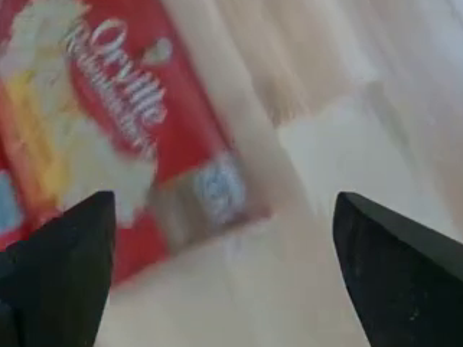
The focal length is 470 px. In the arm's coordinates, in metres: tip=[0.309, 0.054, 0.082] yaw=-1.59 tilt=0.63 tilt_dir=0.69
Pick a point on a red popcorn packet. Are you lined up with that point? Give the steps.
Red popcorn packet: pixel (100, 107)
Where the gripper would land if lowered straight down: (294, 201)
Gap right in the picture ≈ -0.079 m
Gap up in the picture ≈ 0.039 m
Picture right, in the arm's axes = (cos(yaw), sin(yaw)) = (cos(-1.59), sin(-1.59)) = (-0.019, -1.000)
Picture up, in the arm's axes = (-sin(yaw), cos(yaw)) = (1.000, -0.019)
Move = gap right × picture right + gap up × picture up = -0.079 × (-0.019, -1.000) + 0.039 × (1.000, -0.019) = (0.041, 0.078) m
Goal = tip + move = (0.309, 0.054) + (0.041, 0.078) = (0.350, 0.132) m
Distance to move = √(0.041² + 0.078²) = 0.088 m
Lined up (within 0.02 m)? 0.088 ≥ 0.02, so no
